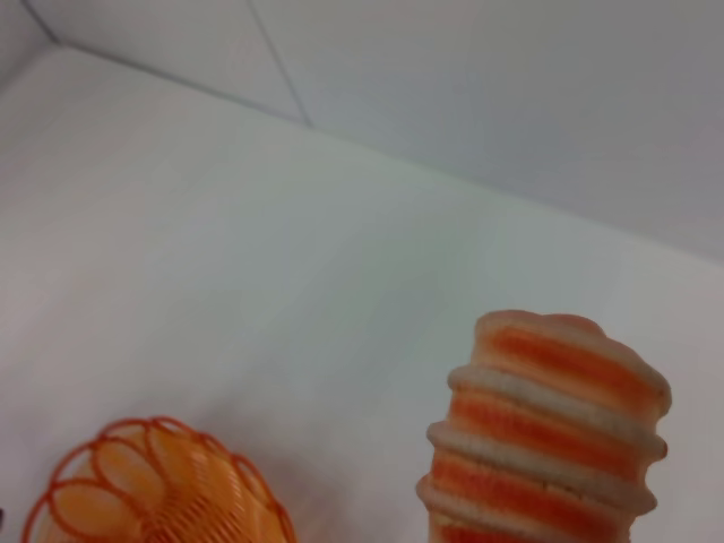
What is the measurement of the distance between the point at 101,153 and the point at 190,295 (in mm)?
208

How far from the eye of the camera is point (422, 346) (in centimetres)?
40.3

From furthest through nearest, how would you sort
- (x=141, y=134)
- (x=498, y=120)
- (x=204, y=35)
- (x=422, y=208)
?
(x=141, y=134), (x=204, y=35), (x=422, y=208), (x=498, y=120)

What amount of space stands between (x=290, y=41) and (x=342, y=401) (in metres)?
0.242

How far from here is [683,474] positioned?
32.2 cm

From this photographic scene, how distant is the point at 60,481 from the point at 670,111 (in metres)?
0.361

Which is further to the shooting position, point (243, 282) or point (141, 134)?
point (141, 134)

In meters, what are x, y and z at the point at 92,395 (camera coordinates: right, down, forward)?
(-0.183, 0.081, 0.457)

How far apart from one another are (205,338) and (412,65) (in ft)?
0.721

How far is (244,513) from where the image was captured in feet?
1.153

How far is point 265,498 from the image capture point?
330 millimetres

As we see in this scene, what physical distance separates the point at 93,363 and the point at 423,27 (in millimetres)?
309

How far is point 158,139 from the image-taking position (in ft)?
1.951

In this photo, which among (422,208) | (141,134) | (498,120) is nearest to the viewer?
(498,120)

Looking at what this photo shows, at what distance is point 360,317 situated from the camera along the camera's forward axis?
427mm

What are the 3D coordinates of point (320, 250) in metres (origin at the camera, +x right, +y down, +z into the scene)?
(-0.033, -0.015, 0.469)

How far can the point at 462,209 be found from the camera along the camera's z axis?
0.451m

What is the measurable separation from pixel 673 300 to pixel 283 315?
233 mm

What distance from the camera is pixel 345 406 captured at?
1.300ft

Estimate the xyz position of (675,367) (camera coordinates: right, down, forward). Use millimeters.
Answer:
(156, 48, 352)

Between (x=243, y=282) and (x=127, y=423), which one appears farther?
(x=243, y=282)

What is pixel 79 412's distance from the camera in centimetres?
45.3
